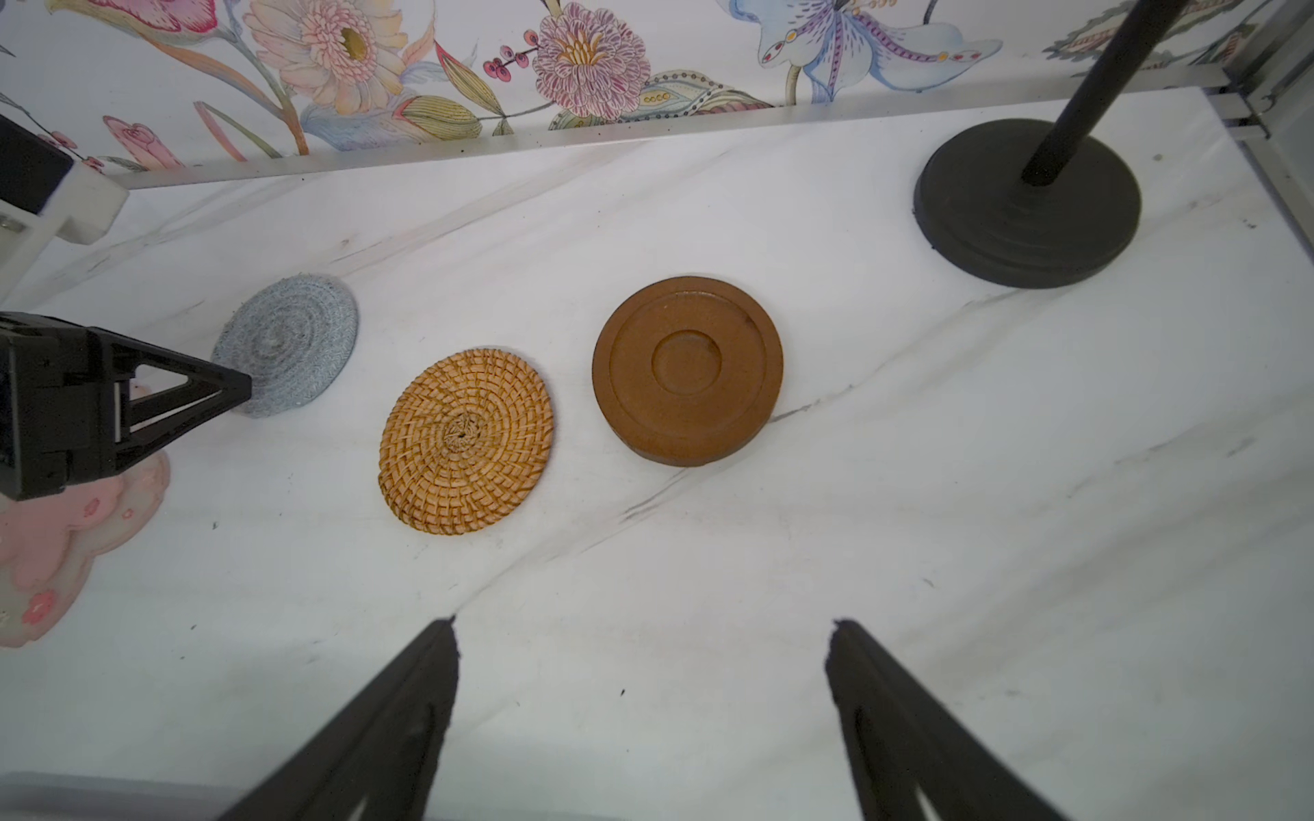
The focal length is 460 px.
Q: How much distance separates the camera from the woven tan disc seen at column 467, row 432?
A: Looking through the camera, the woven tan disc seen at column 467, row 432 is about 27.0 cm away.
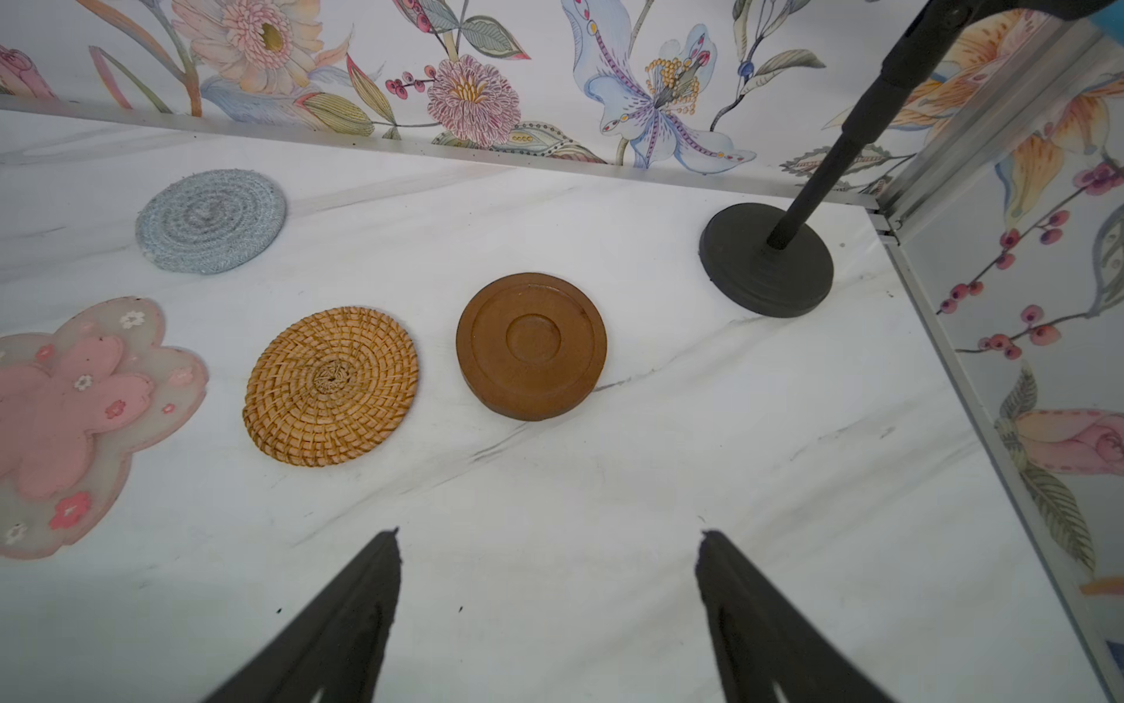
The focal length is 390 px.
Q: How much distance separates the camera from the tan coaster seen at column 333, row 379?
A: Looking through the camera, the tan coaster seen at column 333, row 379 is about 26.2 cm away.
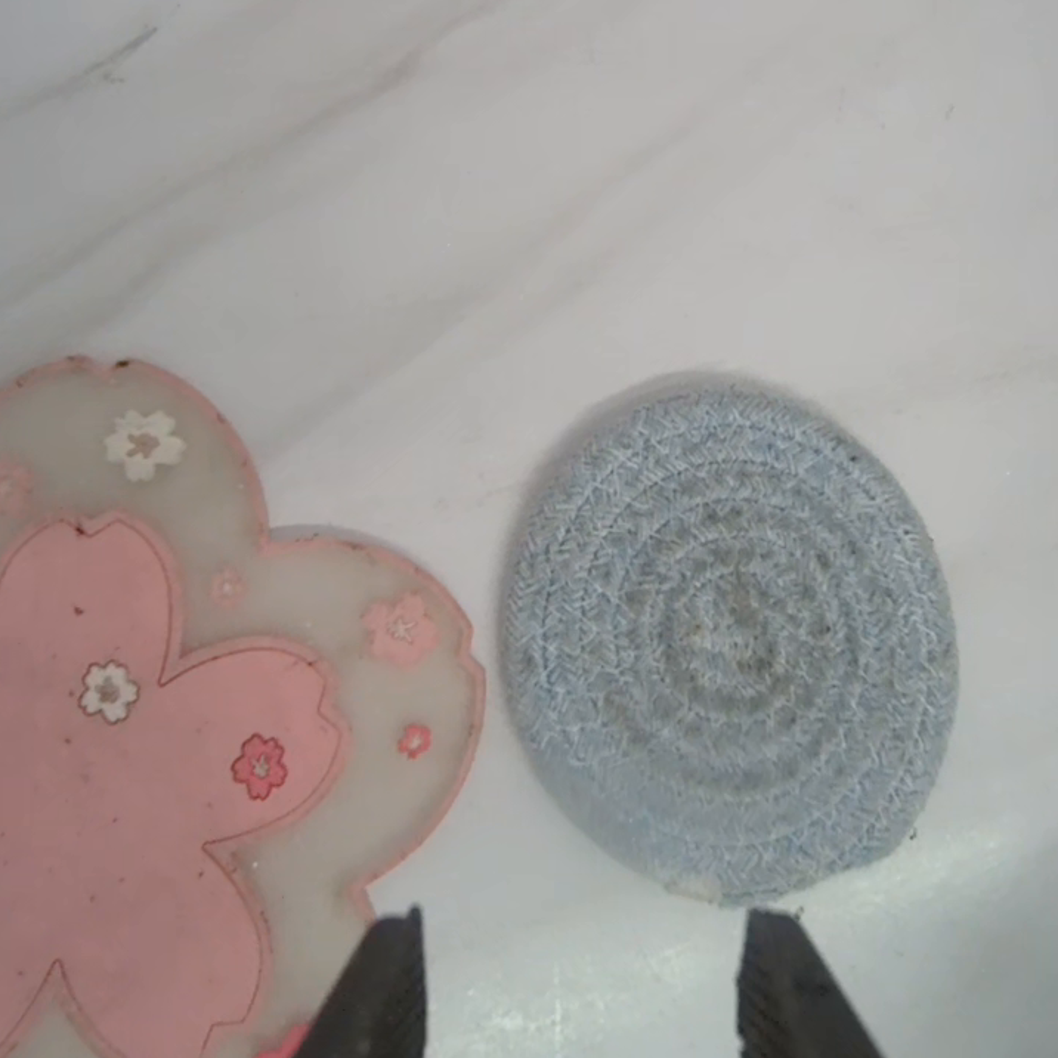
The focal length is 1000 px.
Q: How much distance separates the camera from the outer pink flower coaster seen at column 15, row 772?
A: Looking through the camera, the outer pink flower coaster seen at column 15, row 772 is about 18.6 cm away.
